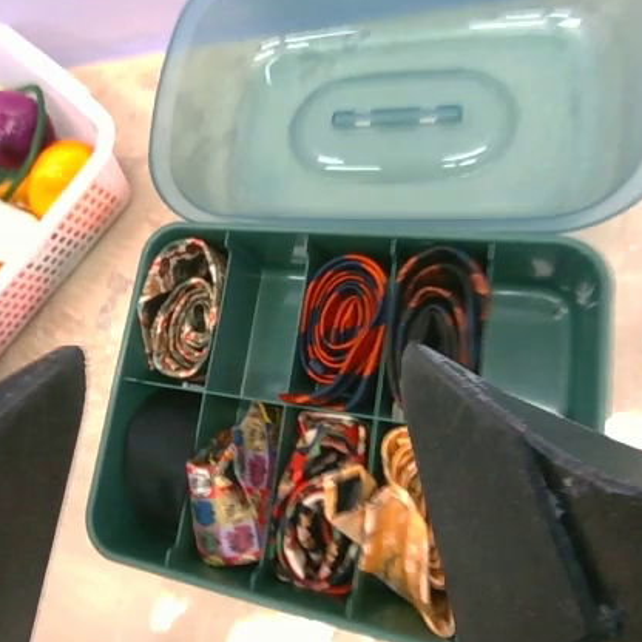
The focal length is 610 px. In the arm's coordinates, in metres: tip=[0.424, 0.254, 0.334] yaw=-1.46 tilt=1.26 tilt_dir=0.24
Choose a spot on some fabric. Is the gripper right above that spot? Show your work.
Fabric: at (184, 280)
Spot straight below the gripper: (397, 450)
Error right in the image: about -0.152 m
Error up in the image: about 0.135 m
Image right, in the arm's axes = (cos(yaw), sin(yaw)) = (cos(-1.46), sin(-1.46)) = (0.111, -0.994)
Image up, in the arm's axes = (-sin(yaw), cos(yaw)) = (0.994, 0.111)
Move = error right * image right + error up * image up = -0.152 * (0.111, -0.994) + 0.135 * (0.994, 0.111) = (0.117, 0.166) m
New position = tip + move = (0.424, 0.254) + (0.117, 0.166) = (0.541, 0.420) m
Length of the move = sqrt(0.117^2 + 0.166^2) = 0.203 m
Lined up (within 0.02 m)? 0.203 >= 0.02, so no
